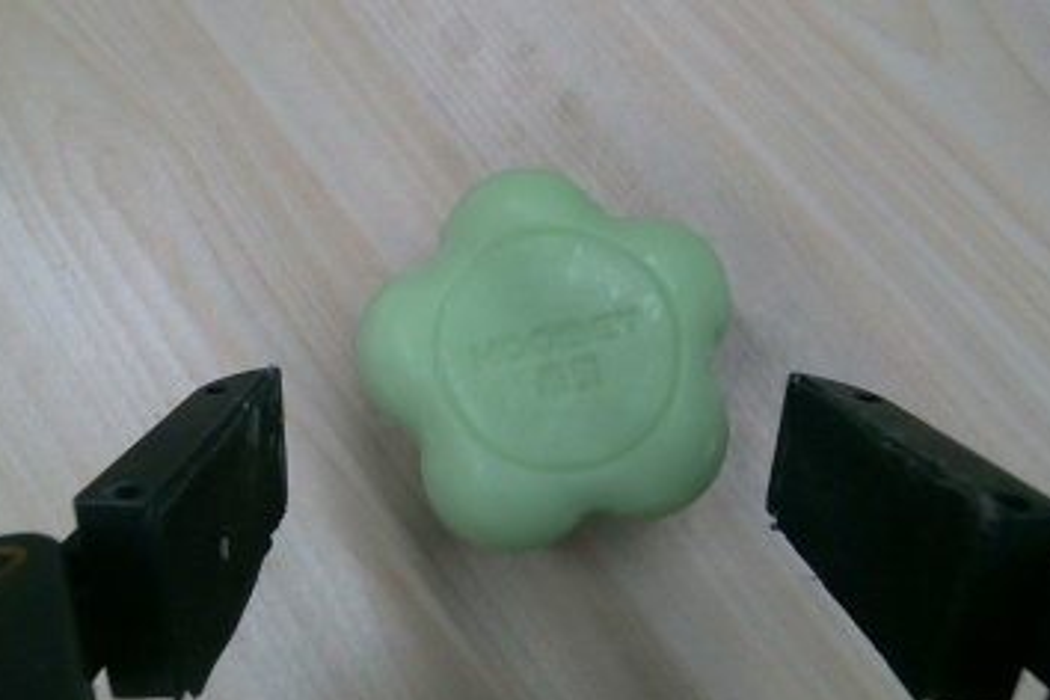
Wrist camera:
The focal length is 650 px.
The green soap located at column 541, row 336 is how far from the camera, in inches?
4.0in
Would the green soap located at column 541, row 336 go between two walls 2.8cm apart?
no
